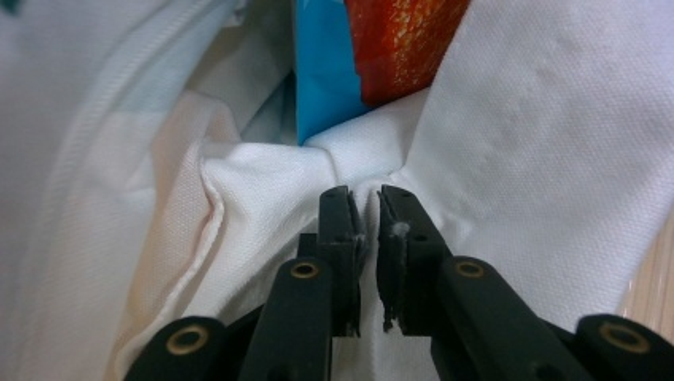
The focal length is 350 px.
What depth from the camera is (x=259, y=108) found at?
13.9 centimetres

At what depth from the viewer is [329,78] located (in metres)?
0.096

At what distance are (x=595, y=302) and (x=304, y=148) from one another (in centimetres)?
7.9

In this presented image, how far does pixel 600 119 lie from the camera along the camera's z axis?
7.3cm

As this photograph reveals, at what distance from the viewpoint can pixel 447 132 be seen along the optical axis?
92 mm

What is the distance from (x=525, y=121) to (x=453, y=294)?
0.045 m

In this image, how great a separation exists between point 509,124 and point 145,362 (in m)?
0.088

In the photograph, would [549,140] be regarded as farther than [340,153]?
No

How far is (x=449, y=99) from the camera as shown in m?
0.091

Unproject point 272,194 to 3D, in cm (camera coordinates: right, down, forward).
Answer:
(-1.7, 0.1, 8.8)

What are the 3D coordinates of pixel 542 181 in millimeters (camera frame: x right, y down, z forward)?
(47, -2, 79)

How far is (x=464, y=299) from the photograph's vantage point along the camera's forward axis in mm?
62

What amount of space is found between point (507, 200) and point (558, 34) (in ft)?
0.126

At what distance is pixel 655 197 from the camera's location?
6.8cm

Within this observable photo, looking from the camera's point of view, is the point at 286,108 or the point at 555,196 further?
the point at 286,108

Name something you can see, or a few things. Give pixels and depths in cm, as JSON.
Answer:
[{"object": "white cloth", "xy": [261, 173], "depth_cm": 9.1}, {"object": "blue pouch", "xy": [321, 72], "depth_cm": 9.3}]

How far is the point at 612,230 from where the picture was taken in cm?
7.0

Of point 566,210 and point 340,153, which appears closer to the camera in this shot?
point 566,210
